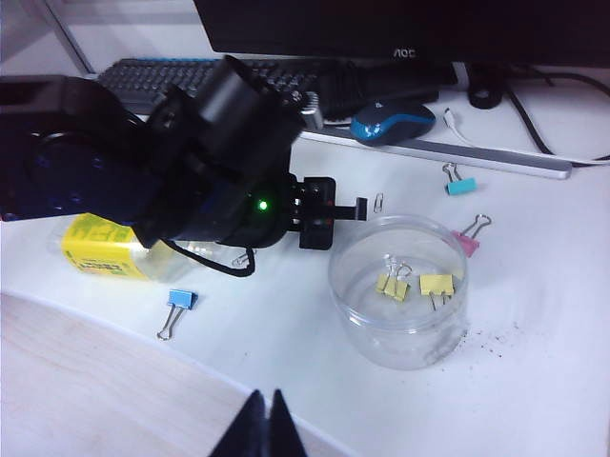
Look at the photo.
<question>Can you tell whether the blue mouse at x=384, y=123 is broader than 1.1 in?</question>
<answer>Yes</answer>
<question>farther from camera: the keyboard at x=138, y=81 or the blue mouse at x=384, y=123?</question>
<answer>keyboard</answer>
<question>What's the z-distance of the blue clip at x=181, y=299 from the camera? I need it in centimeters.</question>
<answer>41</answer>
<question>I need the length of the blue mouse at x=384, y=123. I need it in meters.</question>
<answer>0.09</answer>
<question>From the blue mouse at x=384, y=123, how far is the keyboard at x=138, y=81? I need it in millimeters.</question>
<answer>456</answer>
